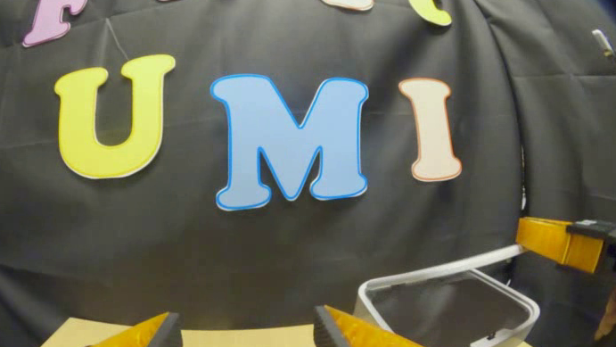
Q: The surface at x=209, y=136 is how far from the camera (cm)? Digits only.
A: 66.6
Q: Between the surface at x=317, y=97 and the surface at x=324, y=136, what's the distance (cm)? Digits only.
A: 11.6
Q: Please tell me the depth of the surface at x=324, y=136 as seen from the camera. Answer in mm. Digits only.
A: 714
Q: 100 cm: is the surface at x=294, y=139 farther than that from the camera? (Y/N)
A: N
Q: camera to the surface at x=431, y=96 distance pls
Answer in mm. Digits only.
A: 804
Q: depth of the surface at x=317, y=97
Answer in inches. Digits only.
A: 28.1
